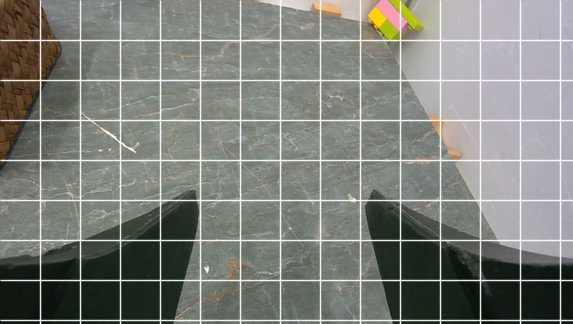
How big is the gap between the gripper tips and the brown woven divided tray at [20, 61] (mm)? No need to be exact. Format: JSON {"result_mm": 253}
